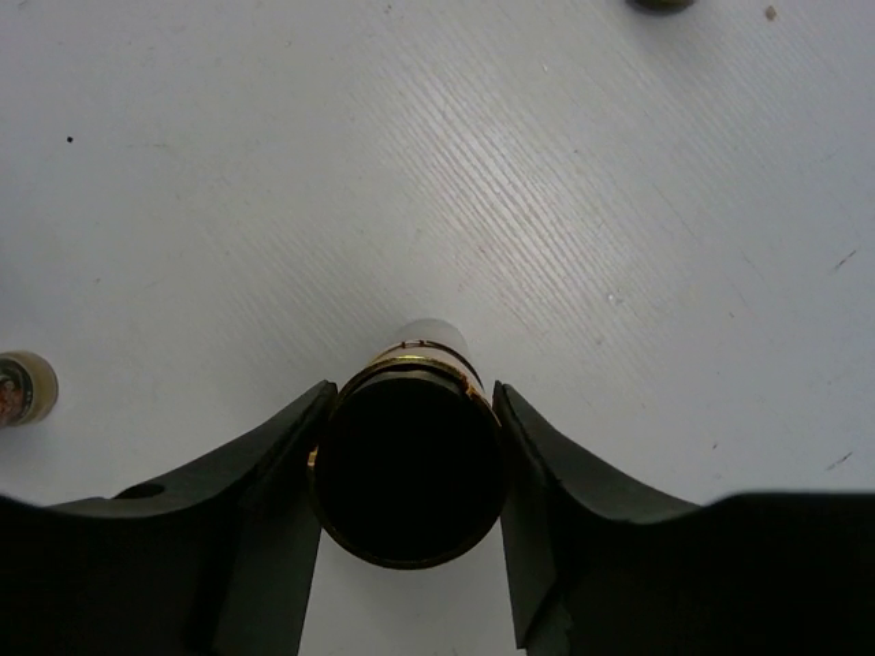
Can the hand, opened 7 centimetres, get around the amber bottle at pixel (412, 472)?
yep
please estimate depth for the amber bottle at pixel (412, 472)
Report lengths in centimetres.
The camera is 11.0 centimetres from the amber bottle at pixel (412, 472).
